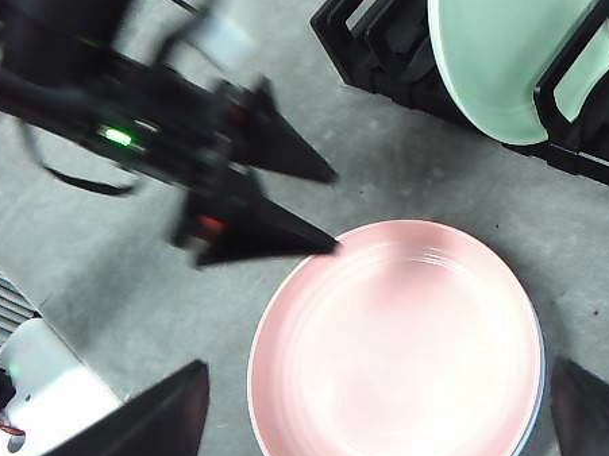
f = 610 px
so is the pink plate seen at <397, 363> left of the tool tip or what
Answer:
No
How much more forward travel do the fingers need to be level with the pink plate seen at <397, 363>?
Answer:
25.1 cm
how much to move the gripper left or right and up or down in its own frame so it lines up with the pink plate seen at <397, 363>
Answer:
Right: 1.2 cm, down: 16.2 cm
